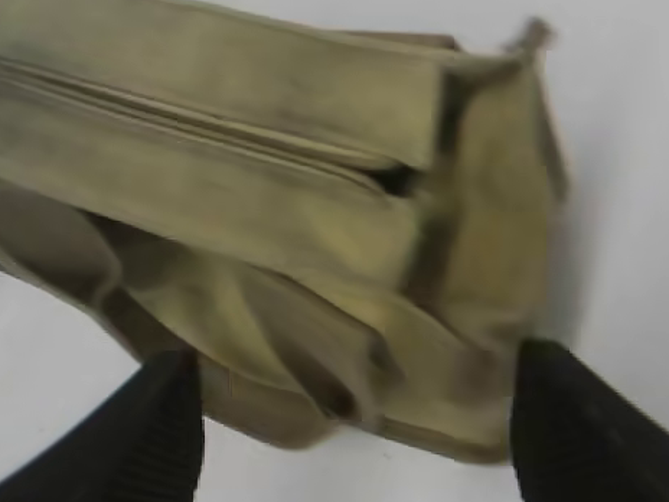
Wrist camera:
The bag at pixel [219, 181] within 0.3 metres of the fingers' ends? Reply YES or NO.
YES
